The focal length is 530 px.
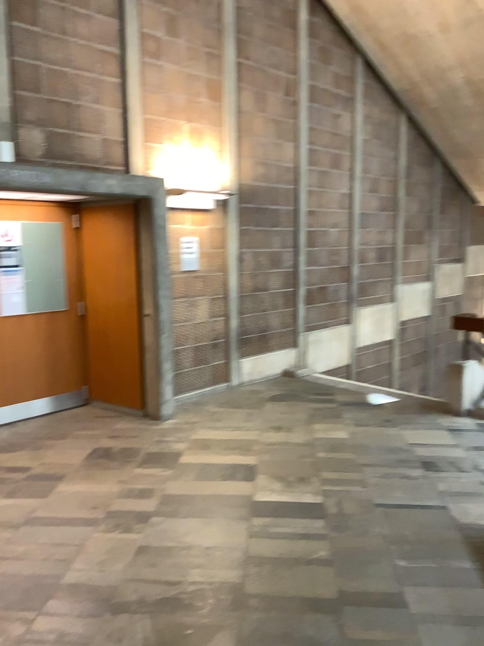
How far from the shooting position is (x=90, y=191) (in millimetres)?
4312

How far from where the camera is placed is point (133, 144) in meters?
4.91

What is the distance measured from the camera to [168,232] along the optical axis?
4949mm

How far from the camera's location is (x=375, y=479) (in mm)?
3684

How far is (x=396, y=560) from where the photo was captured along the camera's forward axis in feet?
9.05

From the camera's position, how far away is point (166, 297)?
4953mm

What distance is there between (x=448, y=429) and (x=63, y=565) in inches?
131

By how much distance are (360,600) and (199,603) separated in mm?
740

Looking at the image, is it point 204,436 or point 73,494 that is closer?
point 73,494

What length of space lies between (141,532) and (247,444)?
1.46m

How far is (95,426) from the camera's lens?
16.0ft

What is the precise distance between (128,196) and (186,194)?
1.92 feet

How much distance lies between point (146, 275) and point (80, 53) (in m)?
1.94

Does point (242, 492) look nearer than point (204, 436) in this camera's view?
Yes

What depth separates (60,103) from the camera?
4391 millimetres

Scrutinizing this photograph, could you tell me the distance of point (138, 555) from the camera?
9.27 ft

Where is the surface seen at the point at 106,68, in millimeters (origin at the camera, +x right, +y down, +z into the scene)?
(-1178, -2158, 4664)

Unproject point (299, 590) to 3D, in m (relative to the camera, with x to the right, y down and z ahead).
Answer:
(0.28, 1.30, 2.53)

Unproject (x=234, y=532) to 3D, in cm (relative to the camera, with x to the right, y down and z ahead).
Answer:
(-4, 123, 304)

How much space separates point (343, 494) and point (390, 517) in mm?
371
